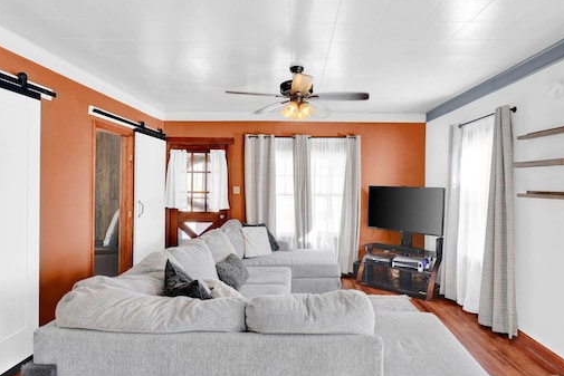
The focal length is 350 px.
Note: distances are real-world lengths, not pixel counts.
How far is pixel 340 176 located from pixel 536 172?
2792mm

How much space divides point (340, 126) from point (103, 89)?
323cm

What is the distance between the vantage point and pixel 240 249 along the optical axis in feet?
14.5

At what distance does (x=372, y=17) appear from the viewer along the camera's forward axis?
7.42 feet

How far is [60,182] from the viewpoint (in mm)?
3281

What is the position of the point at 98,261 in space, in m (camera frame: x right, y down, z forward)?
(-2.54, 1.03, 5.03)

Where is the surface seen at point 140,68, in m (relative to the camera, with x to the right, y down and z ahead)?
(-1.40, -1.19, 3.50)

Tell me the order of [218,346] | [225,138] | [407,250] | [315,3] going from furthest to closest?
1. [225,138]
2. [407,250]
3. [315,3]
4. [218,346]

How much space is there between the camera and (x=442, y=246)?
4.44 m

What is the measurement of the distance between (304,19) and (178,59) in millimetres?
1408

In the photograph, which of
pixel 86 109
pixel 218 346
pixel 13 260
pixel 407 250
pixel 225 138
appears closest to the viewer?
pixel 218 346

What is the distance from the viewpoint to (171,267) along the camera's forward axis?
226 cm

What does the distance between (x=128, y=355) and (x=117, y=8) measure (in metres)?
2.06

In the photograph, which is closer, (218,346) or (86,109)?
(218,346)

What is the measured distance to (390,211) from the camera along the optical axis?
4950mm

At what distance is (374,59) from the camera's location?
9.99 feet

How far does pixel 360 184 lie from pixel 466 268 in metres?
1.88

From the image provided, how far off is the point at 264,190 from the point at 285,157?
1.98ft

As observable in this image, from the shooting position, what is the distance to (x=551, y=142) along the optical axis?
271 cm

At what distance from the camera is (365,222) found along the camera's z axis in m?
5.38

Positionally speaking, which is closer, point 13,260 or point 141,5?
point 141,5

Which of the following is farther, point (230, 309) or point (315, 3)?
point (315, 3)

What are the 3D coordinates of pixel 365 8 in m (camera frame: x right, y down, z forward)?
(0.54, -1.15, 2.15)
